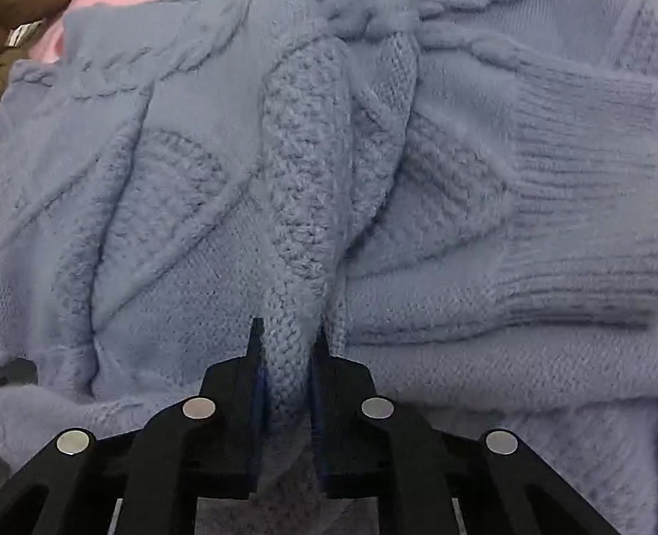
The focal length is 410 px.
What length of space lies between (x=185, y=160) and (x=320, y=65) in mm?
66

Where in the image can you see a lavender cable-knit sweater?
[188,186]

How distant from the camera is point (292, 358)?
104 millimetres

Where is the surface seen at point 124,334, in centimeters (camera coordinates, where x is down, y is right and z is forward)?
(2.8, -7.9, 14.4)

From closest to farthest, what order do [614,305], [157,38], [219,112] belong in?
[614,305], [219,112], [157,38]

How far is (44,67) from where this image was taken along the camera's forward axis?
24.3cm

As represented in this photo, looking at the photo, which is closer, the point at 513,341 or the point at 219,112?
the point at 513,341

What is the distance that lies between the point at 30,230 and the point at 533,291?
0.714ft

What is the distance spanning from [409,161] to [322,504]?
0.120 metres

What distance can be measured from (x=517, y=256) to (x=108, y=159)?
0.166 meters

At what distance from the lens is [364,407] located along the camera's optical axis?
8.1 cm

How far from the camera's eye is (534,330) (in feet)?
0.373

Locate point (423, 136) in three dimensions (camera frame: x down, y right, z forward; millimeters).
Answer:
(-44, 33, 131)

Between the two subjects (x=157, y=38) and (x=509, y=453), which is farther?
(x=157, y=38)

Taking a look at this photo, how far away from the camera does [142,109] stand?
0.537ft

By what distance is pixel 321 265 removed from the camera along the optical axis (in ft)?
0.359

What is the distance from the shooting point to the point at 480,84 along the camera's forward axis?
131mm

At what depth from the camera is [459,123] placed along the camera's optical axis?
0.429ft

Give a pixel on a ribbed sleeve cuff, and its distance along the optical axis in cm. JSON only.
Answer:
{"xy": [592, 206], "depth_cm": 11.5}
